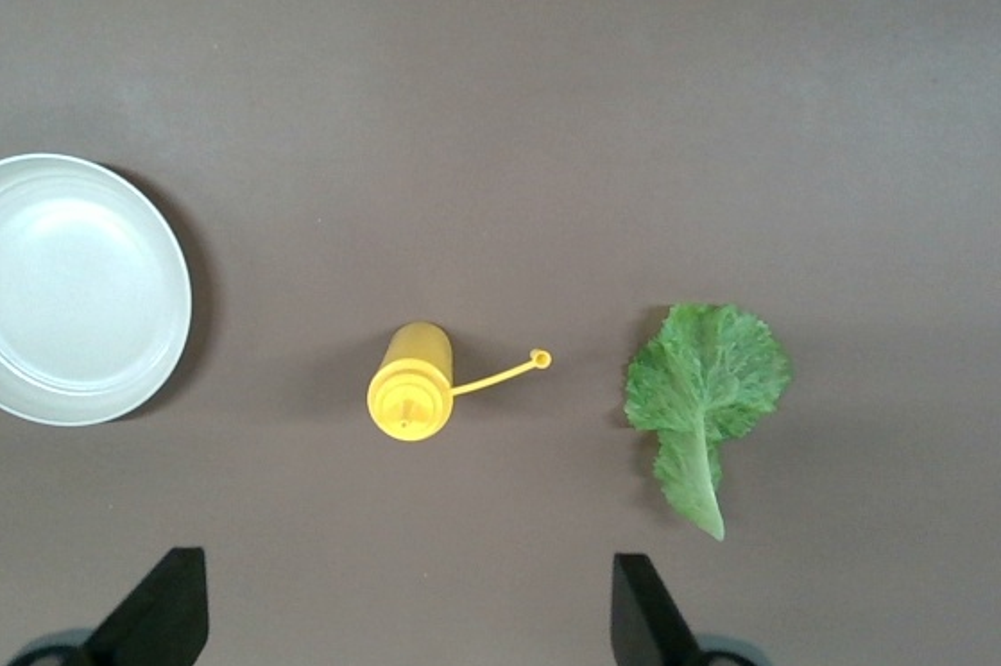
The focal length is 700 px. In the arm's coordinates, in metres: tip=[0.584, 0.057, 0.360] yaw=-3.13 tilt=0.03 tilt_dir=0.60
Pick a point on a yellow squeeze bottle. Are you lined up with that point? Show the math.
Yellow squeeze bottle: pixel (410, 389)
Where the gripper would land: (454, 332)
Gap right in the image ≈ -0.019 m
Gap up in the image ≈ -0.008 m
Image right, in the arm's axes = (cos(yaw), sin(yaw)) = (cos(-3.13), sin(-3.13)) = (-1.000, -0.012)
Image up, in the arm's axes = (-sin(yaw), cos(yaw)) = (0.012, -1.000)
Move = gap right · image right + gap up · image up = -0.019 · (-1.000, -0.012) + (-0.008) · (0.012, -1.000) = (0.019, 0.008) m
New position = tip + move = (0.584, 0.057) + (0.019, 0.008) = (0.603, 0.065) m
Length of the move = √(0.019² + 0.008²) = 0.021 m
Lined up (within 0.02 m)? 0.021 ≥ 0.02, so no
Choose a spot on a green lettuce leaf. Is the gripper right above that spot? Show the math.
Green lettuce leaf: pixel (713, 371)
Where the gripper would land: (454, 332)
Gap right in the image ≈ 0.190 m
Gap up in the image ≈ -0.027 m
Image right, in the arm's axes = (cos(yaw), sin(yaw)) = (cos(-3.13), sin(-3.13)) = (-1.000, -0.012)
Image up, in the arm's axes = (-sin(yaw), cos(yaw)) = (0.012, -1.000)
Move = gap right · image right + gap up · image up = 0.190 · (-1.000, -0.012) + (-0.027) · (0.012, -1.000) = (-0.190, 0.025) m
New position = tip + move = (0.584, 0.057) + (-0.190, 0.025) = (0.394, 0.082) m
Length of the move = √((-0.190)² + 0.025²) = 0.192 m
Lined up (within 0.02 m)? 0.192 ≥ 0.02, so no
